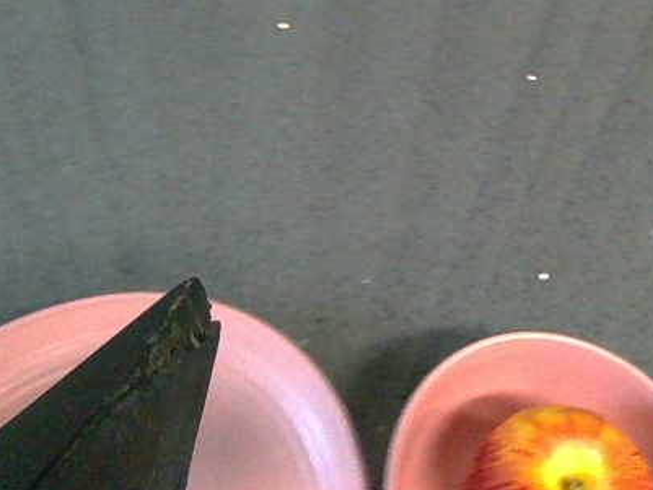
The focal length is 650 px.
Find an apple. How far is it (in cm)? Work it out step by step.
Location: (556, 471)
Opposite edges: (473, 468), (648, 468)
Size in the image = 648 − 473 = 175 px
Physical size ≈ 6.6 cm
Depth = focal length × physical size / size in the image = 650 × 6.6 / 175 = 24.5 cm
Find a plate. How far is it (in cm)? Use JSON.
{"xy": [277, 466], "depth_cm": 27.3}
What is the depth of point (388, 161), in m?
0.434
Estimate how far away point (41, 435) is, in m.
0.067
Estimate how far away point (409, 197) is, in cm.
41.3
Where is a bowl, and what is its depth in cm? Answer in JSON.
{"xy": [505, 373], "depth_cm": 28.8}
